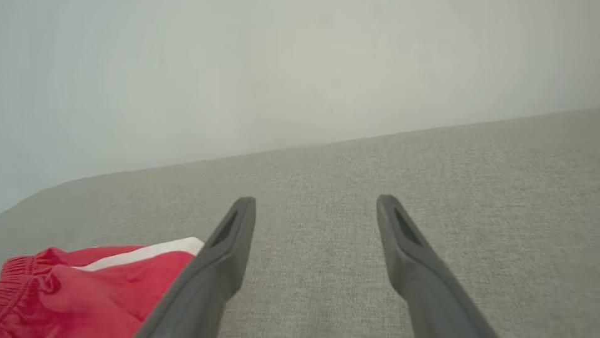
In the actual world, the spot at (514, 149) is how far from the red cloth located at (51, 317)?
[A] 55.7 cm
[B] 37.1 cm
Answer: B
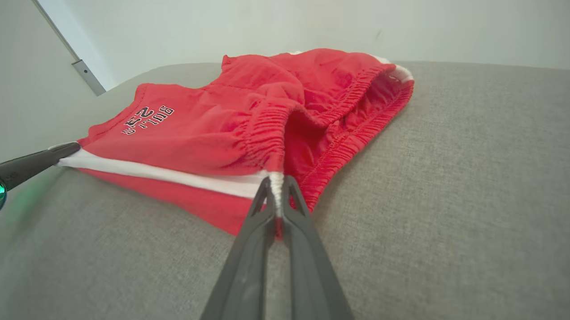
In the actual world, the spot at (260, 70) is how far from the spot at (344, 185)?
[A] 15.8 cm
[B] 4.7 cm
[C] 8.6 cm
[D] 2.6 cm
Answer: A
